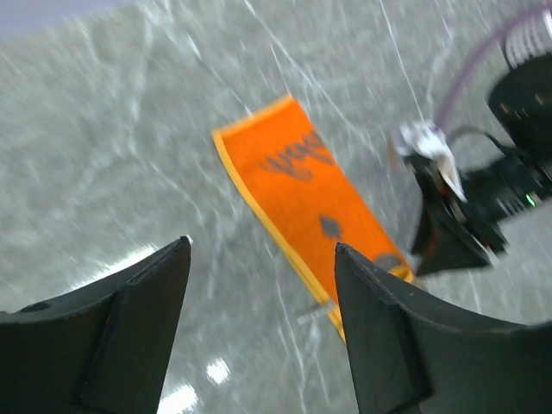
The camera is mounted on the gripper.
more distant of pixel (373,183) / pixel (486,68) ... pixel (486,68)
camera-to-pixel (111,288) distance ... 4 inches
pixel (341,214) to pixel (411,379) depth separation ... 14 inches
pixel (254,72) depth from viewpoint ... 17 inches
